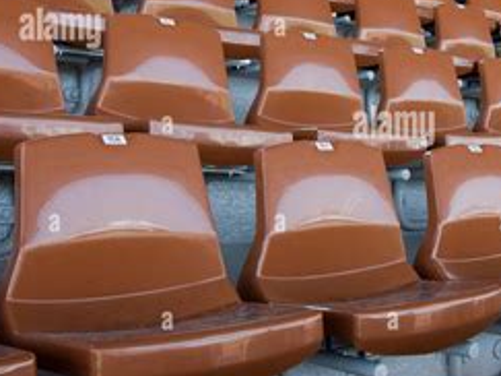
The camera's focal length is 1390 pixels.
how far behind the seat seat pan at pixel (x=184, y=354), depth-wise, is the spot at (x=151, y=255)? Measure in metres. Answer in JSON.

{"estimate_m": 0.33}

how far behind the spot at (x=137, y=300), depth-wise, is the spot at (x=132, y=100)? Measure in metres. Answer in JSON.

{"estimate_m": 0.63}

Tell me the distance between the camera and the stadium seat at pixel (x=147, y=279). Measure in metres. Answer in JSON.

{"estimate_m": 2.19}

